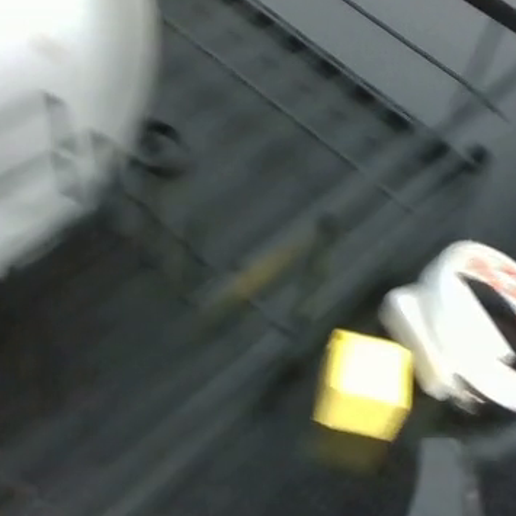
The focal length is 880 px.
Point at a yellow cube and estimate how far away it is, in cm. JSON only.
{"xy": [365, 384], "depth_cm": 46.4}
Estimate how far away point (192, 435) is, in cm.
45.3
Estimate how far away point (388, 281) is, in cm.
55.7
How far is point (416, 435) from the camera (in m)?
0.488
